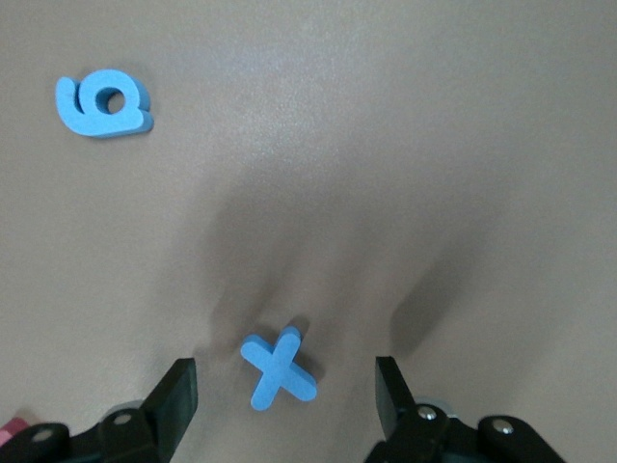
From where this photo was taken, how far away is the spot at (306, 416) in inches?
around 6.6 in
Say the depth of the spot at (272, 329). I need it in inches.
around 6.4 in
What distance is there between the spot at (85, 109) and the spot at (442, 220) in inches?
around 5.8 in
